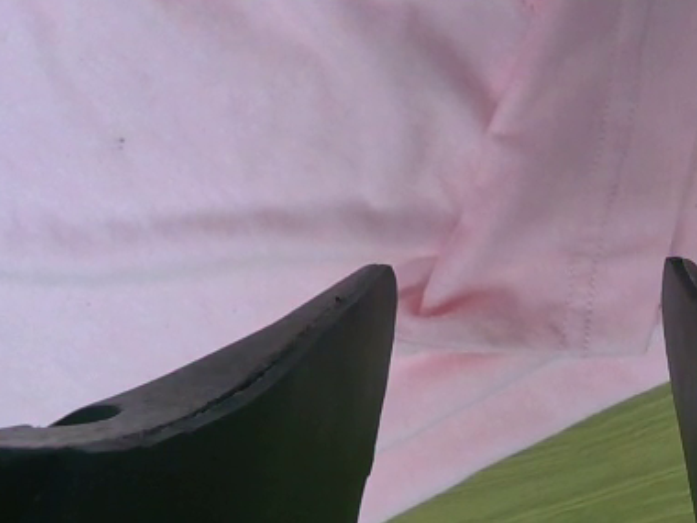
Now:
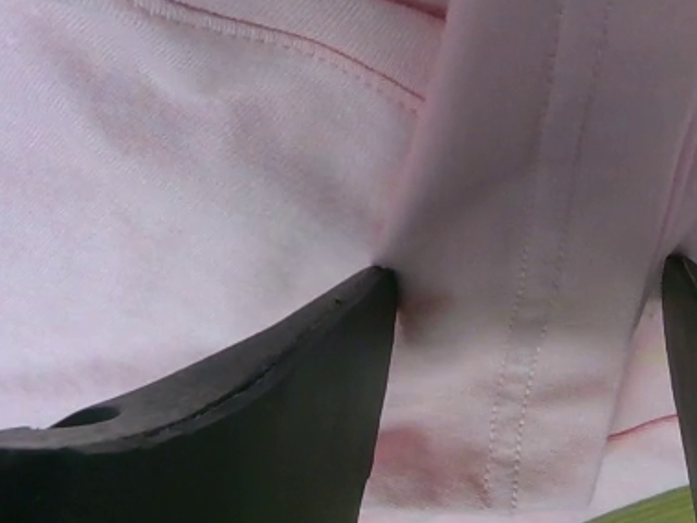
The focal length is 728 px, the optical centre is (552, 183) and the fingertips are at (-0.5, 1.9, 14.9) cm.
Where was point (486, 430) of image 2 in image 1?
[565, 285]
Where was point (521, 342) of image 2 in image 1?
[595, 205]
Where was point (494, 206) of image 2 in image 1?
[577, 79]
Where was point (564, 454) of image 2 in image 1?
[626, 303]
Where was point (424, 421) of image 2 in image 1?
[516, 280]
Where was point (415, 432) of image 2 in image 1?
[509, 289]
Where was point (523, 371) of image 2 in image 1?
[596, 232]
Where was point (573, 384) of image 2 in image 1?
[634, 242]
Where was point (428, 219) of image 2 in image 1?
[532, 96]
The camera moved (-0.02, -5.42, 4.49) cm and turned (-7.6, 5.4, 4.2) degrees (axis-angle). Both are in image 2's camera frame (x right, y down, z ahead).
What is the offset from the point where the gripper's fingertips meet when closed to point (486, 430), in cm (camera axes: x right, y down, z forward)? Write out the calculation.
In image 1: (565, 285)
Lens distortion: small
With the camera's turn undone = (565, 285) rotated by (7.6, -5.4, -4.2) degrees = (500, 189)
Shift in y = 189 - 430 = -241 px
Pixels from centre = 189 - 183 = 6 px
Depth = (focal length · move down - pixels from centre · move ahead) / shift = (728 · (-5.42) - 6 · 4.49) / (-241) = (-3945.76 - 26.94) / (-241) = -3972.7 / (-241) = 16.5 cm
Right of the camera = (x - centre x) · depth / focal length = (486 - 552) · 16.5 / 728 = -1.5 cm
Down from the camera = (y - centre y) · depth / focal length = (430 - 183) · 16.5 / 728 = 5.6 cm
From the fingertips = (right, down, depth) - fingertips = (-1.5, 5.6, 16.5) - (-0.5, 1.9, 14.9) = (-1.0, 3.7, 1.6) cm
Is that point where the fingertips would close? no
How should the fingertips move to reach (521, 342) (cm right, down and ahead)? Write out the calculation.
In image 1: (595, 205)
Lens distortion: small
With the camera's turn undone = (595, 205) rotated by (7.6, -5.4, -4.2) degrees = (524, 108)
Shift in y = 108 - 342 = -234 px
Pixels from centre = 108 - 183 = -75 px
Depth = (focal length · move down - pixels from centre · move ahead) / shift = (728 · (-5.42) - (-75) · 4.49) / (-234) = (-3945.76 - (-336.75)) / (-234) = -3609.01 / (-234) = 15.4 cm
Right of the camera = (x - centre x) · depth / focal length = (521 - 552) · 15.4 / 728 = -0.7 cm
Down from the camera = (y - centre y) · depth / focal length = (342 - 183) · 15.4 / 728 = 3.4 cm
From the fingertips = (right, down, depth) - fingertips = (-0.7, 3.4, 15.4) - (-0.5, 1.9, 14.9) = (-0.2, 1.5, 0.5) cm
Is that point where the fingertips would close? maybe
